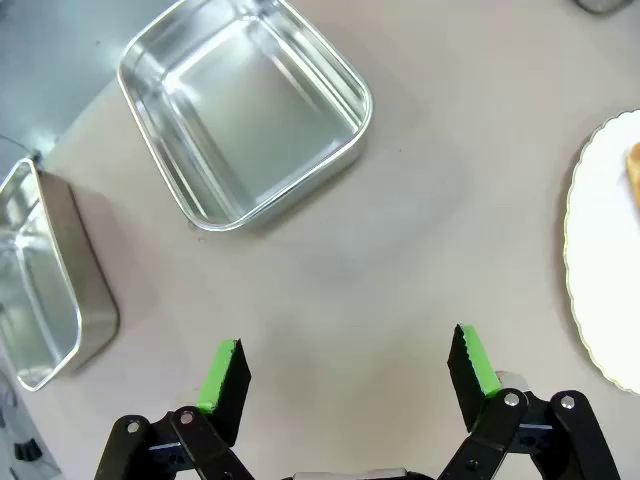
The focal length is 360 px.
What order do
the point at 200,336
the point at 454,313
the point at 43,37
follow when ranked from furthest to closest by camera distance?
the point at 43,37 → the point at 200,336 → the point at 454,313

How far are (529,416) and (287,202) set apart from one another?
0.178 m

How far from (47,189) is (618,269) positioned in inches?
17.77

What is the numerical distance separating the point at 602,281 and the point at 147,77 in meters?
0.375

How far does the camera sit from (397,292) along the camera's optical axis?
23.3cm

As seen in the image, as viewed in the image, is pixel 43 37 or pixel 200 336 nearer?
pixel 200 336

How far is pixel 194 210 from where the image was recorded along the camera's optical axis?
0.210 meters

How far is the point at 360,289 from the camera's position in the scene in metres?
0.238

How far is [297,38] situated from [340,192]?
0.403 feet

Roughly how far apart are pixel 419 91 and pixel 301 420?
0.251 meters

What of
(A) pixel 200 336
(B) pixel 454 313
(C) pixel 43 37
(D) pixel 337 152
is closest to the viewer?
(D) pixel 337 152

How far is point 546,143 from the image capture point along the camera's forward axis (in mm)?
220

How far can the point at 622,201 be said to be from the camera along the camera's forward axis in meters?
0.198

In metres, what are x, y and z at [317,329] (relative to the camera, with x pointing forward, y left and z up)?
(0.241, 0.002, -0.057)

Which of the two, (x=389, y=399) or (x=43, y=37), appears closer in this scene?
(x=389, y=399)

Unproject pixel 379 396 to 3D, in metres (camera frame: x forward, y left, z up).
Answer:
(0.229, -0.040, -0.102)

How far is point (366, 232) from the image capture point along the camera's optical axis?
0.240 m

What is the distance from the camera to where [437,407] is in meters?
0.221

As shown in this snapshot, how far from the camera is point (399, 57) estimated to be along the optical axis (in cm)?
24.5

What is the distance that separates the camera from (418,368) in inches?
8.91

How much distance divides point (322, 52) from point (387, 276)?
0.503ft

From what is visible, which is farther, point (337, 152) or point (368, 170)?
point (368, 170)

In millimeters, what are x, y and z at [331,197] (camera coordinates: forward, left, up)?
(246, -8, 33)
